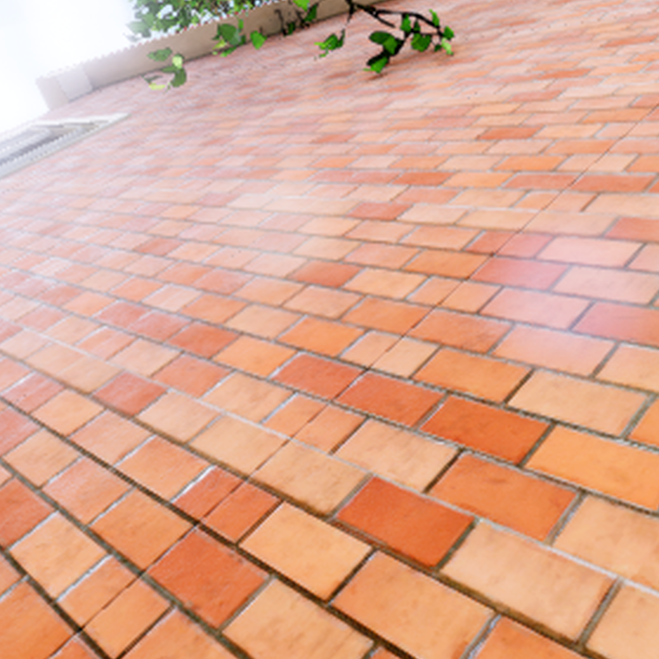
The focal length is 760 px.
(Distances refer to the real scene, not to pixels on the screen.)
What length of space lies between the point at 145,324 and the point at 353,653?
1.48 metres

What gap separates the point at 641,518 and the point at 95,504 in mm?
1112

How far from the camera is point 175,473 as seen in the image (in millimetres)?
1678

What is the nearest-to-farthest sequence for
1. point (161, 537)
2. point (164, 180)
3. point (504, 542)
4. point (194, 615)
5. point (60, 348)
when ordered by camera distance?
point (504, 542) → point (194, 615) → point (161, 537) → point (60, 348) → point (164, 180)

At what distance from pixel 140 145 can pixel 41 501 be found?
350 cm

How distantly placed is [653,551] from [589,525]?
4.1 inches

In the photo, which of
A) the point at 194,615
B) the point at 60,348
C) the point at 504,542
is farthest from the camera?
the point at 60,348

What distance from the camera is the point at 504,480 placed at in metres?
1.30

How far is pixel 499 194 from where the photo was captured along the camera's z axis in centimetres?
228

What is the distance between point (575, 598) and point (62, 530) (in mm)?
1064

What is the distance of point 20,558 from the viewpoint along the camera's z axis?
1.63m

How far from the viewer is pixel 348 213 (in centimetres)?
260

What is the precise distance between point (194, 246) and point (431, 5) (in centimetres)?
400

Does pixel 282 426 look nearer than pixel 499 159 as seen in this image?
Yes

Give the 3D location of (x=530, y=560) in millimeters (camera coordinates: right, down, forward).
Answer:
(304, 341, 1143)

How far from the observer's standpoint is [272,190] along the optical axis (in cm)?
312

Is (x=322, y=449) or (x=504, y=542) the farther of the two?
(x=322, y=449)

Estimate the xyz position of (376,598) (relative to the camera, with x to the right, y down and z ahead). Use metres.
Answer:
(0.08, 0.41, 1.20)

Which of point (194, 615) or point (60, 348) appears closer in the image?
point (194, 615)

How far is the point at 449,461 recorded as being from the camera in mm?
1385

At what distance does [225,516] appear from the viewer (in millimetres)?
1499

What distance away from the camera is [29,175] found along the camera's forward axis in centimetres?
522

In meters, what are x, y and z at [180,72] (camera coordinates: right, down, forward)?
(-0.94, -1.67, 4.83)
